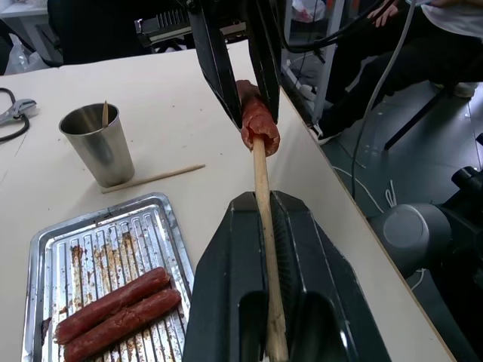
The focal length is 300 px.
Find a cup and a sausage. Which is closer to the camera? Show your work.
Cup: at (101, 146), depth ≈ 31.1 cm
Sausage: at (136, 316), depth ≈ 22.0 cm
Compare the depths: 22.0 < 31.1
Closer to the camera: sausage
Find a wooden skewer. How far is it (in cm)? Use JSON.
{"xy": [277, 351], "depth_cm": 6.5}
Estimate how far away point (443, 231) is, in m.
0.395
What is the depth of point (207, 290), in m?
0.060
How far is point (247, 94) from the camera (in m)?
0.148
